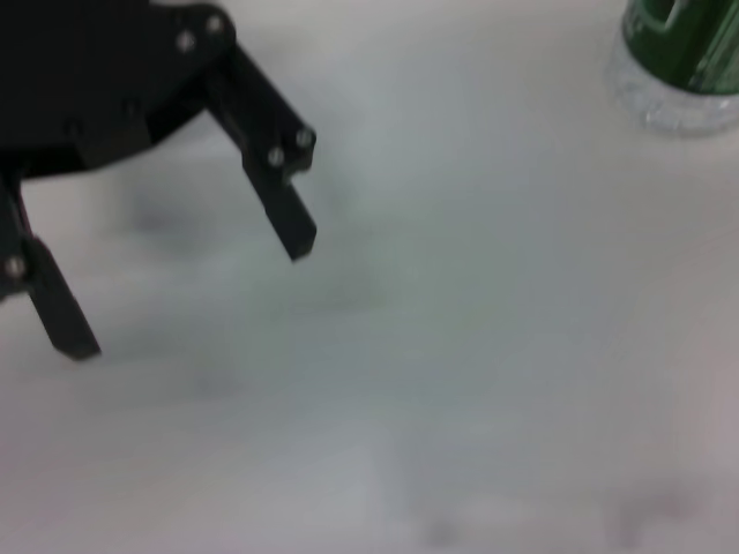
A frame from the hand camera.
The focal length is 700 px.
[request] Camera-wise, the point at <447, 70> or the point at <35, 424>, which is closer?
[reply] point at <35, 424>
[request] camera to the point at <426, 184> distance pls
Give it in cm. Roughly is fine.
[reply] 27
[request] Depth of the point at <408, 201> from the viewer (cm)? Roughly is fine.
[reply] 27
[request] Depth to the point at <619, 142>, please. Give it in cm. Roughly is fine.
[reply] 27
